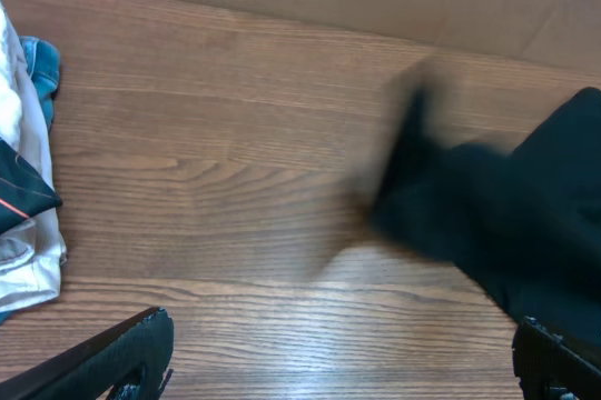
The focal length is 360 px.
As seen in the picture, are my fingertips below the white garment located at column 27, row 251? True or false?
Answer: true
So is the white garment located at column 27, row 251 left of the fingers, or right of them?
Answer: left
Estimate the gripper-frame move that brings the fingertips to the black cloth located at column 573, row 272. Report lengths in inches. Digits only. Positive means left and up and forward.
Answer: -9.4, -6.4, 9.3
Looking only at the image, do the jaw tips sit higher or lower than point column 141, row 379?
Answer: higher
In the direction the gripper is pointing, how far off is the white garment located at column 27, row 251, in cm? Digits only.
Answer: 13.5
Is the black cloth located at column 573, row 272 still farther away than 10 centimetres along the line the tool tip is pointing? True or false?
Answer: true
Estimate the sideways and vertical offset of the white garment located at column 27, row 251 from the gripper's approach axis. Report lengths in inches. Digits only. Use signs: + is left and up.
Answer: 8.6, -2.7
